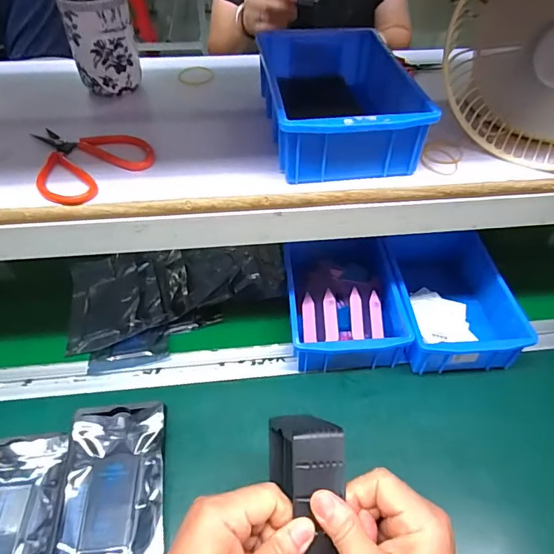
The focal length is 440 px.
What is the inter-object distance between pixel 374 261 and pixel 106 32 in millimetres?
394

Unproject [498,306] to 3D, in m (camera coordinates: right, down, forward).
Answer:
(0.268, 0.036, 0.531)

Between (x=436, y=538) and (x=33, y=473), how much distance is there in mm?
368

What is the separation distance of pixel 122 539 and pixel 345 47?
0.531 meters

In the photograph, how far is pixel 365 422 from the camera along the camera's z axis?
490mm

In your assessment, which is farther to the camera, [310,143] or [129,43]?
[129,43]

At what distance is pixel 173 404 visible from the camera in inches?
19.69

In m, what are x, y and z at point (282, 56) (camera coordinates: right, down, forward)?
(0.006, -0.239, 0.472)

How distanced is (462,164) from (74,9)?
398 millimetres

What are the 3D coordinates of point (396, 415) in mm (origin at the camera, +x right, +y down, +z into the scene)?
(132, 152, 492)

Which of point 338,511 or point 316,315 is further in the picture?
point 316,315

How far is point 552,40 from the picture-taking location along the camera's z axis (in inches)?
13.55

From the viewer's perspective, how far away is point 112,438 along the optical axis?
46.2cm

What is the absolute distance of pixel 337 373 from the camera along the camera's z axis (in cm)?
51.5

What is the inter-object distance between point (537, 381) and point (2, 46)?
3.385 feet

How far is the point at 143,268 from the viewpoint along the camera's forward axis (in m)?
0.606

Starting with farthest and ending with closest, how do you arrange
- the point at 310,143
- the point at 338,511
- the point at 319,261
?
the point at 319,261, the point at 310,143, the point at 338,511

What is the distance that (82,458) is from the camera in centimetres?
44.7

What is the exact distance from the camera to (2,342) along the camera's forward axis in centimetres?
72.0

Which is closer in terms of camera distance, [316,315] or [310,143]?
[310,143]

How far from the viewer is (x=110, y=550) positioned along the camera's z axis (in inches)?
15.79

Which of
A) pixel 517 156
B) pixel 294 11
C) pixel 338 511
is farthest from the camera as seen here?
pixel 294 11

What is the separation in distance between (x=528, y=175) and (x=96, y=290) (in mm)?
516
